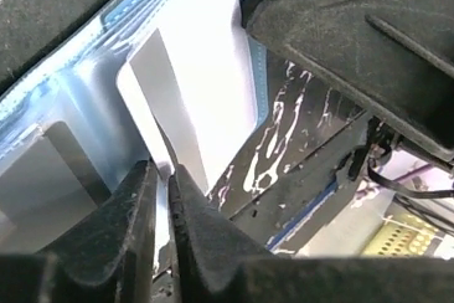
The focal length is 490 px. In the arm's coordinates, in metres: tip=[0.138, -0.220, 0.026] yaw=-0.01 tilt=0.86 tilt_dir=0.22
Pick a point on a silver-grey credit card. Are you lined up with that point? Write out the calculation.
Silver-grey credit card: at (159, 75)
Where the gripper would land, going straight down: (133, 152)
Error right in the image ≈ 0.005 m
Error up in the image ≈ 0.032 m
Image right, in the arm's axes = (cos(yaw), sin(yaw)) = (cos(-0.01), sin(-0.01)) = (1.000, -0.010)
Image up, in the arm's axes = (-sin(yaw), cos(yaw)) = (0.010, 1.000)
Move = error right * image right + error up * image up = 0.005 * (1.000, -0.010) + 0.032 * (0.010, 1.000) = (0.005, 0.032) m
Goal = tip + move = (0.138, -0.220) + (0.005, 0.032) = (0.143, -0.188) m
Distance to move = sqrt(0.005^2 + 0.032^2) = 0.032 m
Lined up (within 0.02 m)? 0.032 >= 0.02, so no
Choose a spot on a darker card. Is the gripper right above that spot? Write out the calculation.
Darker card: at (29, 194)
Where the gripper would land, going straight down: (133, 152)
Error right in the image ≈ -0.039 m
Error up in the image ≈ 0.019 m, after correcting for the viewing angle (in raw pixels, the point is below the landing spot)
Image right, in the arm's axes = (cos(yaw), sin(yaw)) = (cos(-0.01), sin(-0.01)) = (1.000, -0.010)
Image up, in the arm's axes = (-sin(yaw), cos(yaw)) = (0.010, 1.000)
Move = error right * image right + error up * image up = -0.039 * (1.000, -0.010) + 0.019 * (0.010, 1.000) = (-0.039, 0.019) m
Goal = tip + move = (0.138, -0.220) + (-0.039, 0.019) = (0.099, -0.201) m
Distance to move = sqrt((-0.039)^2 + 0.019^2) = 0.043 m
Lined up (within 0.02 m)? 0.043 >= 0.02, so no
